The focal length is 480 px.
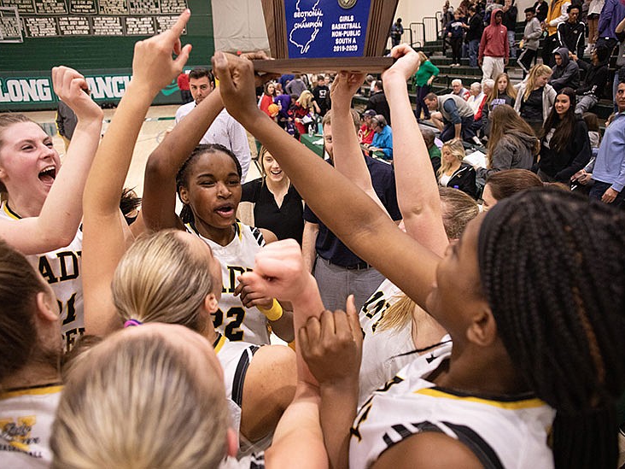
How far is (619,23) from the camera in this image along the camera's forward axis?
7781mm

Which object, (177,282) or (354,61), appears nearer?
(177,282)

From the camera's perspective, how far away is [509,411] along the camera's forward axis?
0.77 m

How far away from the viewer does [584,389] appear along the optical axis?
697 mm

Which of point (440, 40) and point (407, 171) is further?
point (440, 40)

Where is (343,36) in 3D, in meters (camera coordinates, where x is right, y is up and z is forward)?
(0.11, 0.72, 1.75)

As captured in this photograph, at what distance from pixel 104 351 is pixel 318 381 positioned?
0.50m

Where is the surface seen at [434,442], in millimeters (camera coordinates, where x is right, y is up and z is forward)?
(184, -314, 730)

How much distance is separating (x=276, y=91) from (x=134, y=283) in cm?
1113

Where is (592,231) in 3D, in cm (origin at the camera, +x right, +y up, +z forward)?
(40, 0, 69)

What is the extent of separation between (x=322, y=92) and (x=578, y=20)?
555cm

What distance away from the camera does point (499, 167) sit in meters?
4.75

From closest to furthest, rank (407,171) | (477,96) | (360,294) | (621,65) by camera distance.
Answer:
1. (407,171)
2. (360,294)
3. (621,65)
4. (477,96)

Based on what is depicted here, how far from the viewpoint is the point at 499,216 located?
770mm

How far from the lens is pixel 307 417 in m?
1.01

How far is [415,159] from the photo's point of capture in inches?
56.7

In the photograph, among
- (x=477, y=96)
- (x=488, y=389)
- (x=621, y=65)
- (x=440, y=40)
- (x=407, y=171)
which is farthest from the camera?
(x=440, y=40)

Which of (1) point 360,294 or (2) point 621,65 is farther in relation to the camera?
(2) point 621,65

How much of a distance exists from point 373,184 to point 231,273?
1.34 m

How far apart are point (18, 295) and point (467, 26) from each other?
1426 cm

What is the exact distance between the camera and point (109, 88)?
17269 millimetres

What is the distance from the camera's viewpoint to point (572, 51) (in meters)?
8.85

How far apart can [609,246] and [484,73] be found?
10879mm
